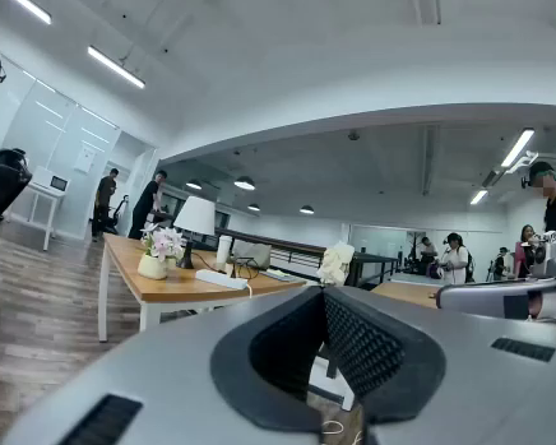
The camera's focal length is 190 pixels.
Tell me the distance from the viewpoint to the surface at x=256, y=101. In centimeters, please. about 228.0 centimeters
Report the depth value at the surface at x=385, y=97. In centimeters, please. about 117.8 centimeters
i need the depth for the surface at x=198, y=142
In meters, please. about 3.032 meters
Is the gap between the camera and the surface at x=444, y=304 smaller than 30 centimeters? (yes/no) yes
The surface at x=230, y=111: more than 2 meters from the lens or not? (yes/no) yes
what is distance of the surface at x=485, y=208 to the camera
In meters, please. about 3.621 meters
